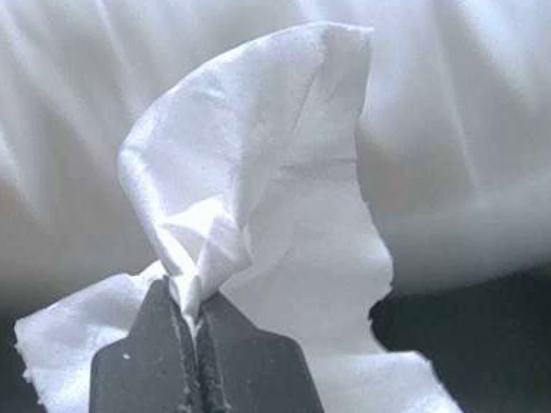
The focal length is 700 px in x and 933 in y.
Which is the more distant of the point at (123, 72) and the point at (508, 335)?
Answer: the point at (508, 335)
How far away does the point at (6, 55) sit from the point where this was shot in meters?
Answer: 0.454 metres
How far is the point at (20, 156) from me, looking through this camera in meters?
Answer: 0.467 metres
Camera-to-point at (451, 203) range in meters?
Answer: 0.569 metres
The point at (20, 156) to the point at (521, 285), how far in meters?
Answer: 0.460 metres
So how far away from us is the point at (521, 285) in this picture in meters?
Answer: 0.687 metres
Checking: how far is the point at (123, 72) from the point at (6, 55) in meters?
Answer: 0.082 metres
